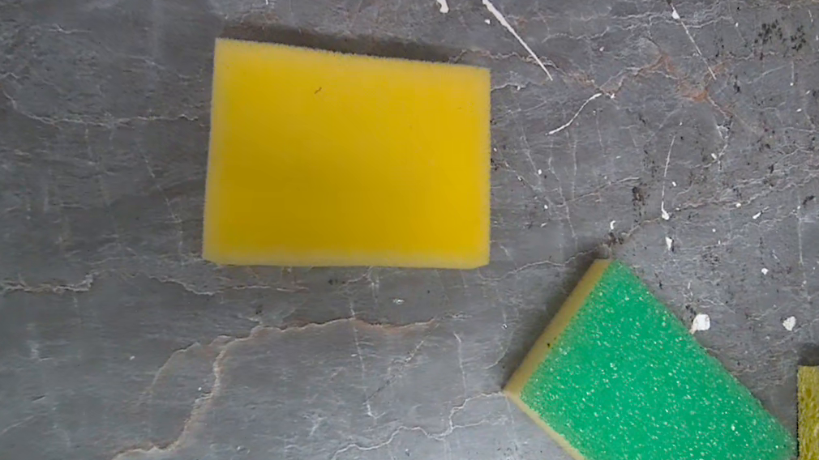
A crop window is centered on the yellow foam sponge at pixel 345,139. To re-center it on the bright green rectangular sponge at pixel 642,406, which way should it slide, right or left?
right

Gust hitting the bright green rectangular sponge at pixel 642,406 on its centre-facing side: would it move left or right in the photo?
right

